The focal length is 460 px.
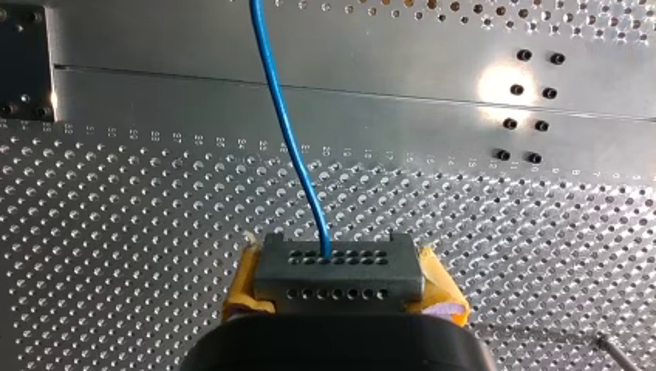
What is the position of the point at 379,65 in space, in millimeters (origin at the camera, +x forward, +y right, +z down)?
(417, 45, -119)

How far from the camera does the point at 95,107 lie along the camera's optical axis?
0.43 m

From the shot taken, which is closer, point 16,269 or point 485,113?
point 485,113

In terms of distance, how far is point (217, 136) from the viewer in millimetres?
437

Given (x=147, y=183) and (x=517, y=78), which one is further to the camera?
(x=147, y=183)

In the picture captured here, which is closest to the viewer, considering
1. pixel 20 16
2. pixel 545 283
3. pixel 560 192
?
pixel 20 16

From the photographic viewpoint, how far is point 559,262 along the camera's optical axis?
477mm

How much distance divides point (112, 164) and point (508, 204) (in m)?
0.38

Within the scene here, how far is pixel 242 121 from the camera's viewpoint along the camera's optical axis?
432mm

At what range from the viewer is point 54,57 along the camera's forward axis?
414mm

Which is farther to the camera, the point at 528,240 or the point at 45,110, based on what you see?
the point at 528,240

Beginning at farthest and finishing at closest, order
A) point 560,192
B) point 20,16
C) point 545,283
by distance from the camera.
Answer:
1. point 545,283
2. point 560,192
3. point 20,16

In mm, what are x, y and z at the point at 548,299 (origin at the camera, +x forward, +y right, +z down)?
(490, 229, 105)

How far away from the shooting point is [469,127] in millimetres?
435

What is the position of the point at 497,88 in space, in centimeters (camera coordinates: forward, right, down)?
(42.4, 15.2, -10.0)

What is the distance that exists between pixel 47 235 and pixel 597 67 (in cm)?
54.5

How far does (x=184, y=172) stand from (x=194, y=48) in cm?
11.4

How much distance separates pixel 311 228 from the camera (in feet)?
1.53

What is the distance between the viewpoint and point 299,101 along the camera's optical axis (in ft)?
1.40

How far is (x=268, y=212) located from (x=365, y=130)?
0.408 ft

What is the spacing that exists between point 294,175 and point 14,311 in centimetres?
33.3

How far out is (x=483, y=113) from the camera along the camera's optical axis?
43.1 cm

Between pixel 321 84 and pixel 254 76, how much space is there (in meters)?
0.06
